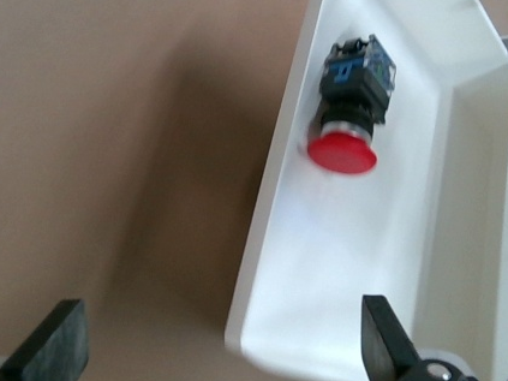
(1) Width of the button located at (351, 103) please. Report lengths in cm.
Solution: 4.3
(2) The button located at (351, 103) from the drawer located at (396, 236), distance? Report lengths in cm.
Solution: 12.5
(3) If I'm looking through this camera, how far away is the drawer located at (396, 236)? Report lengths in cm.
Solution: 34.9
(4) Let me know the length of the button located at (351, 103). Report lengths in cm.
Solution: 8.4
